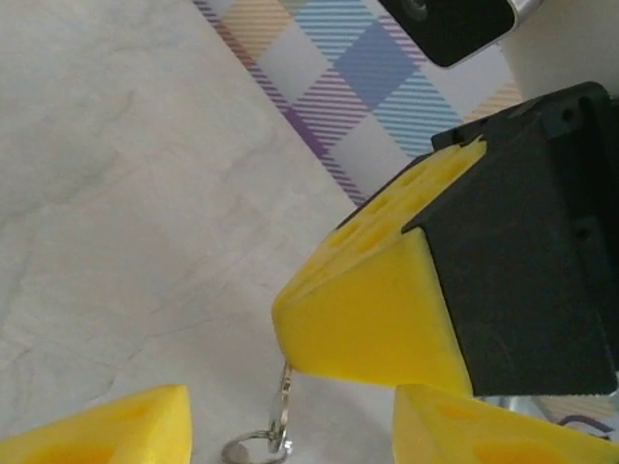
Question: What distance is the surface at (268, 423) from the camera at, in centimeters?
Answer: It's about 39.5 centimeters away.

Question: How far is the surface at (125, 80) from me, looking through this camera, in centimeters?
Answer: Roughly 51.1 centimeters.

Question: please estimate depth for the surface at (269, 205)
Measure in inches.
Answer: It's about 22.2 inches away.

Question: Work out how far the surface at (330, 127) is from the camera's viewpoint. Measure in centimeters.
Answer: It's about 76.9 centimeters away.

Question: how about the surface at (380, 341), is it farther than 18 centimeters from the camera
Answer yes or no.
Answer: no

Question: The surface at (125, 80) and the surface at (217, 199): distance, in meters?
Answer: Somewhere around 0.153 meters.

